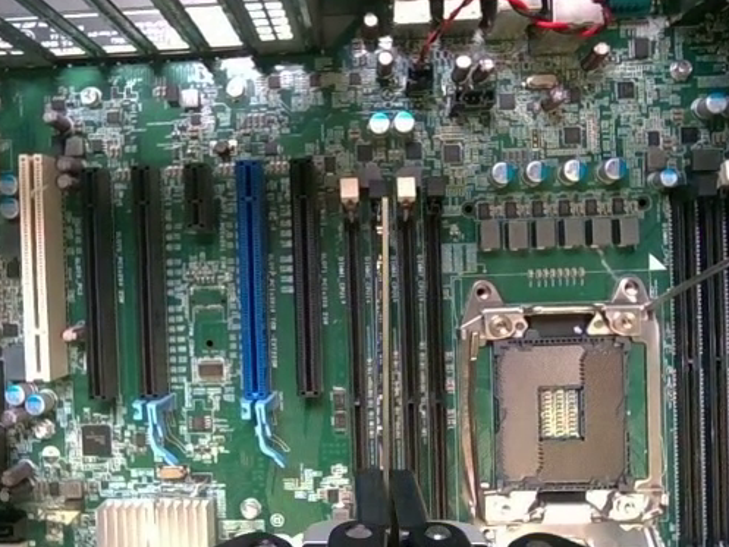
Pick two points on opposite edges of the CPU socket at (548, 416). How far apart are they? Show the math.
True span: about 7.7 cm
Opposite edges: (458, 418), (660, 414)
Span in pixels = sqrt((660 - 458)^2 + (418 - 414)^2) = 202 px
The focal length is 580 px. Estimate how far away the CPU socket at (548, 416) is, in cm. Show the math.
Distance from the camera = focal length * true span / span in pixels = 580 * 7.7 / 202 = 22.1 cm
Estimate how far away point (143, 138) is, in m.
0.229
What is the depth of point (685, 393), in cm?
21.5
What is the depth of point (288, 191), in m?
0.226
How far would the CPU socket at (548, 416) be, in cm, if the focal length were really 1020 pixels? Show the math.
Distance from the camera = focal length * true span / span in pixels = 1020 * 7.7 / 202 = 38.9 cm
